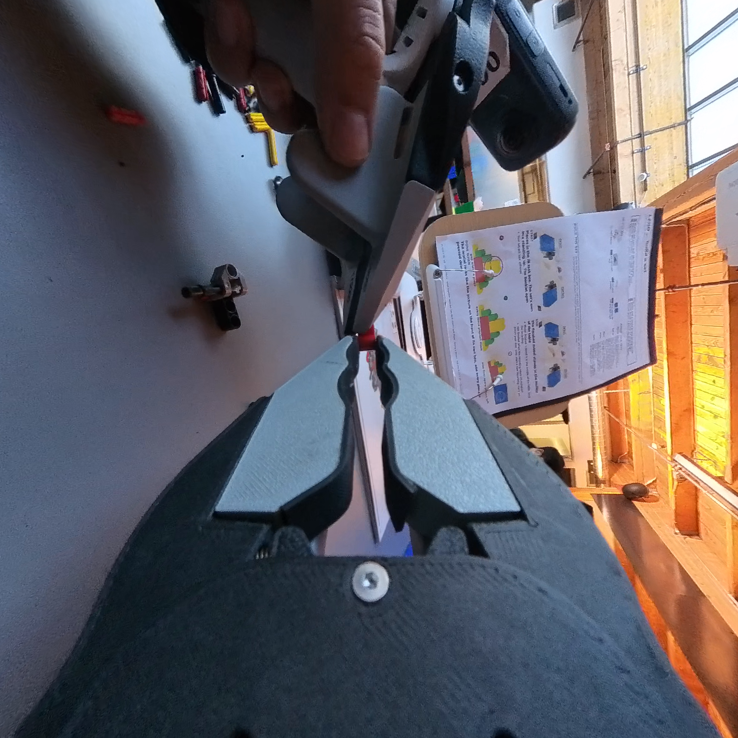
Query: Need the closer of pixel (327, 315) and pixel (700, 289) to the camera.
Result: Pixel (327, 315)
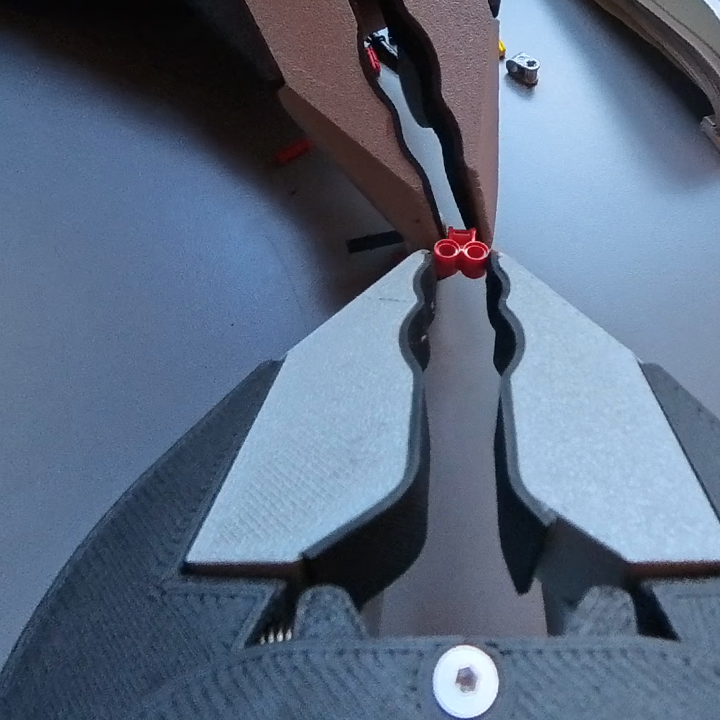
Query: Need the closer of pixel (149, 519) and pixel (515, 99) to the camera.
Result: Pixel (149, 519)
